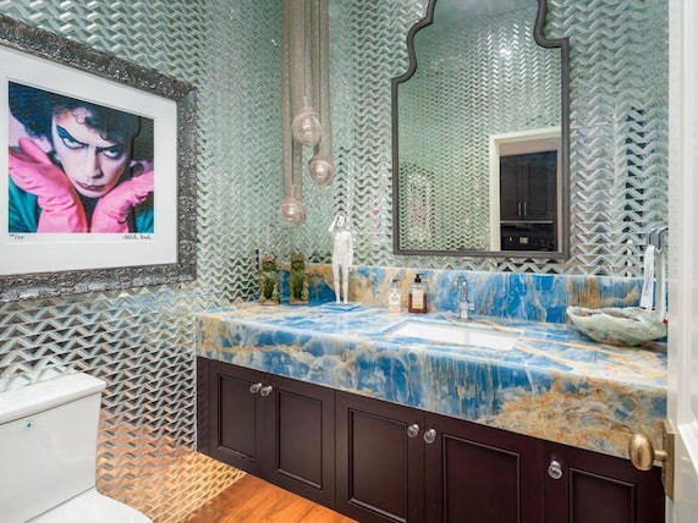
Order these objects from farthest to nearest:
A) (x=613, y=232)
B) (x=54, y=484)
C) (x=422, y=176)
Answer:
(x=422, y=176) > (x=613, y=232) > (x=54, y=484)

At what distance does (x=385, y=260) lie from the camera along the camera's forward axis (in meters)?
2.21

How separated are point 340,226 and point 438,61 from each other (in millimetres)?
937

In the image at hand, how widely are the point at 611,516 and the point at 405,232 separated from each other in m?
1.38

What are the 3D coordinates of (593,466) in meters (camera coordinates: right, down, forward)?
(0.64, 0.54, 1.08)

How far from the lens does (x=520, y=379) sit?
1.17 meters

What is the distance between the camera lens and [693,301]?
55 centimetres

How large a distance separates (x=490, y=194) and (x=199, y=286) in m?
1.45

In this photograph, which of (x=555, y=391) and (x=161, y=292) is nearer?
(x=555, y=391)

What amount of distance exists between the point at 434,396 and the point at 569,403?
386 mm

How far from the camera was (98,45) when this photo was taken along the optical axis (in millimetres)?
1599

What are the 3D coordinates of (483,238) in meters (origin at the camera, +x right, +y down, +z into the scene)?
(0.62, -0.10, 1.90)

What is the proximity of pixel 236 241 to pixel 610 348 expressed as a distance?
175 cm

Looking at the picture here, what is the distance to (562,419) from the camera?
1116 mm

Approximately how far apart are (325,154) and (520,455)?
5.26 feet

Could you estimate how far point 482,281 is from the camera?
74.5 inches

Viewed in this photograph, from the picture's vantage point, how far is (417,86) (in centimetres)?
207

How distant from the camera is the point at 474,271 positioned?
6.32 ft

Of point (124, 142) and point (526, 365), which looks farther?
point (124, 142)

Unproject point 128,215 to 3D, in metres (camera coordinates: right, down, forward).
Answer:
(-0.91, -0.19, 1.72)

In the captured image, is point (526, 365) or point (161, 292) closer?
point (526, 365)

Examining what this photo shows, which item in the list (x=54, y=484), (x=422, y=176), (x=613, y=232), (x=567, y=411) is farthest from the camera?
(x=422, y=176)

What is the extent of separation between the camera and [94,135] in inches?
62.7
